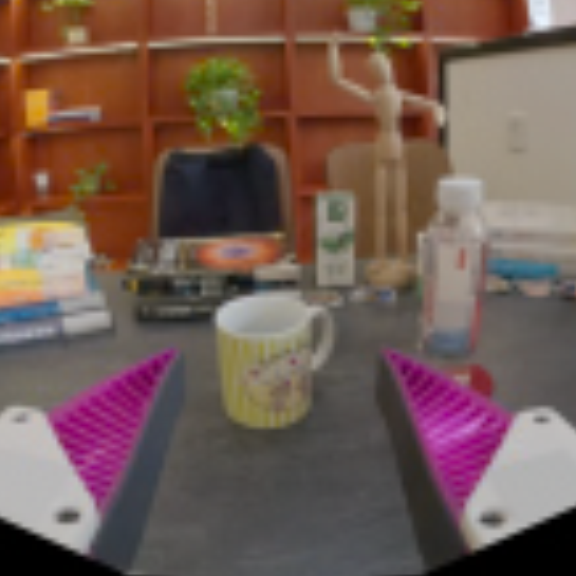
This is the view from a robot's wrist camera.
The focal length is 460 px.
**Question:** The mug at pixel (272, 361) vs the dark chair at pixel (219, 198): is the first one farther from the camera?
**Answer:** No.

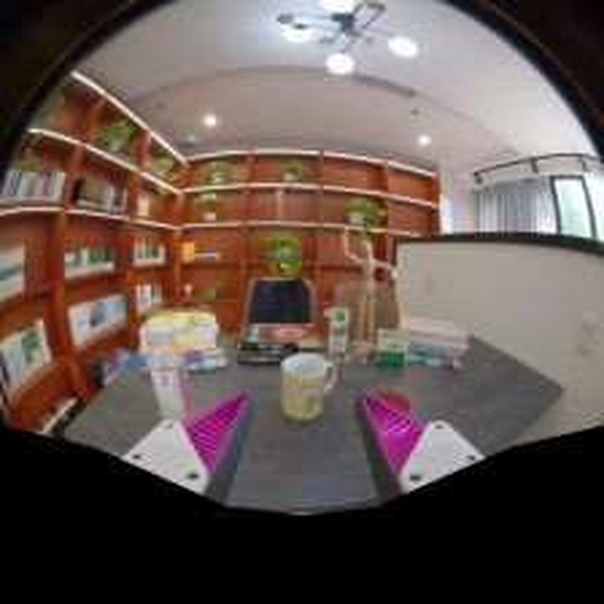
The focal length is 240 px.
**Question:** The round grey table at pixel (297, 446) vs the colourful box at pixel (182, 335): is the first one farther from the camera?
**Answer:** No.

